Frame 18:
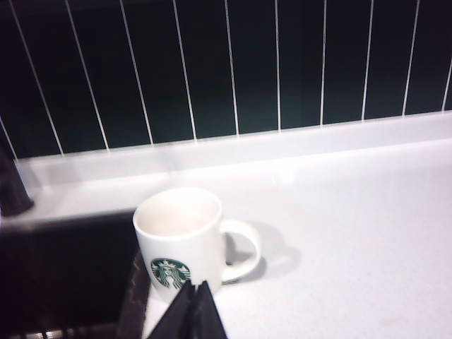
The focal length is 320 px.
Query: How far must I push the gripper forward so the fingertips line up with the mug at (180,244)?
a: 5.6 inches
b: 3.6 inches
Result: a
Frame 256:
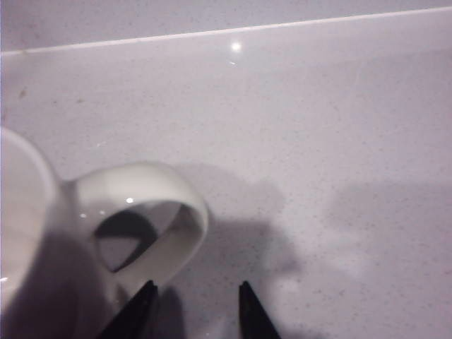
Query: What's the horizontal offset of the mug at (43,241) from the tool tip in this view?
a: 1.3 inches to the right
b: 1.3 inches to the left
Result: b
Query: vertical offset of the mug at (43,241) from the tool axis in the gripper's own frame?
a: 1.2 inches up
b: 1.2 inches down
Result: a
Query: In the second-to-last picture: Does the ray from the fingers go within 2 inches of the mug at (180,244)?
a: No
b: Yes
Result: a
